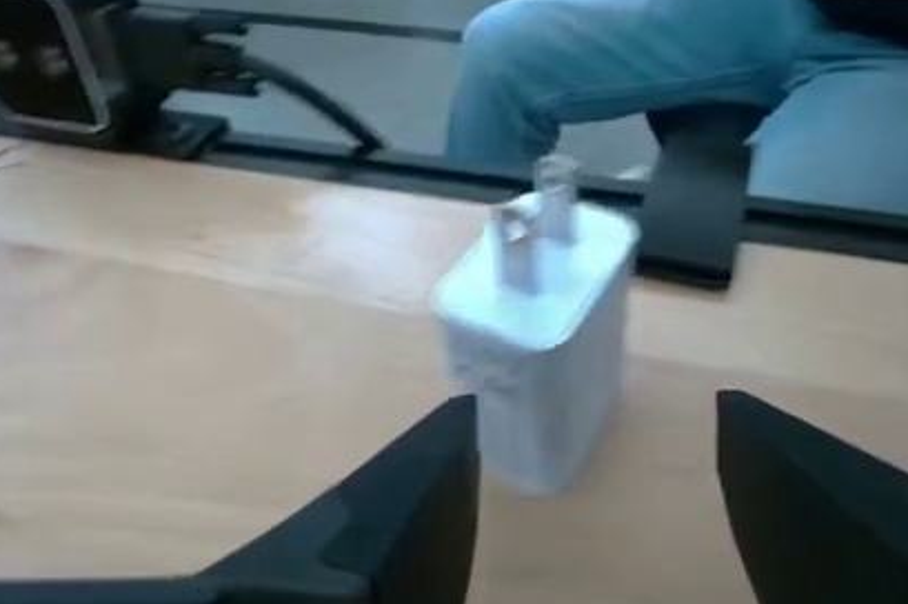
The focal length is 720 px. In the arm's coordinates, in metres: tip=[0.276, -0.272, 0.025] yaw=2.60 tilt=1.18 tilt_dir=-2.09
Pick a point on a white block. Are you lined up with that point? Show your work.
White block: pixel (536, 354)
Spot straight below the gripper: (590, 523)
Error right in the image ≈ -0.008 m
Error up in the image ≈ 0.005 m
Image right, in the arm's axes = (cos(yaw), sin(yaw)) = (cos(2.60), sin(2.60)) = (-0.857, 0.516)
Image up, in the arm's axes = (-sin(yaw), cos(yaw)) = (-0.516, -0.857)
Move = error right × image right + error up × image up = -0.008 × (-0.857, 0.516) + 0.005 × (-0.516, -0.857) = (0.004, -0.008) m
Goal = tip + move = (0.276, -0.272) + (0.004, -0.008) = (0.280, -0.280) m
Distance to move = √(0.004² + (-0.008)²) = 0.009 m
Lined up (within 0.02 m)? 0.009 < 0.02, so yes
